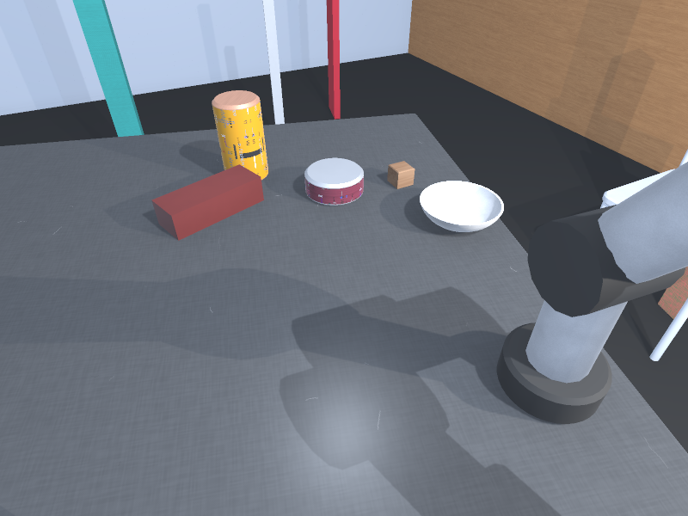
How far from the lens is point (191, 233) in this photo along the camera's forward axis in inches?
23.46

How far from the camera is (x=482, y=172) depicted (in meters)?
2.657

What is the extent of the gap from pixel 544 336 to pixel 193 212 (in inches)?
16.93

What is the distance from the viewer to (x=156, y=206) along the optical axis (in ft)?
1.935

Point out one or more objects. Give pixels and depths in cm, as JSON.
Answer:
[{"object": "block", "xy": [208, 201], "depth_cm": 59.3}, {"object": "can", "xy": [241, 131], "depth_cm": 63.7}, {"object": "bowl", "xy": [461, 205], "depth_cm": 63.9}]

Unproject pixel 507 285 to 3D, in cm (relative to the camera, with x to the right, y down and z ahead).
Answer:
(18.5, 3.1, 52.1)

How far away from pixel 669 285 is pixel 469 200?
0.339 meters

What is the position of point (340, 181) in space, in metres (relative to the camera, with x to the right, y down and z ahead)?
(-0.004, -0.105, 0.631)

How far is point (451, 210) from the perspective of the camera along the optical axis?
0.632 m

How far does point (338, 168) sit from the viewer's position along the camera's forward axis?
66.0 cm

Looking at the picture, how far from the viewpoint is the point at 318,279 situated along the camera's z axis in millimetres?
528

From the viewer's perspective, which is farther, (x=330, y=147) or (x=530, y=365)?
(x=330, y=147)

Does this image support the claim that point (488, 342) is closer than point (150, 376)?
No

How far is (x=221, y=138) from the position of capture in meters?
0.653

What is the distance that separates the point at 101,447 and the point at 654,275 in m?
0.422

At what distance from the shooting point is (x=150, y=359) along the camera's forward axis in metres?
0.441

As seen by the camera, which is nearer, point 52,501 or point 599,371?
point 52,501

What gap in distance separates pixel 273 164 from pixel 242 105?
0.453 feet
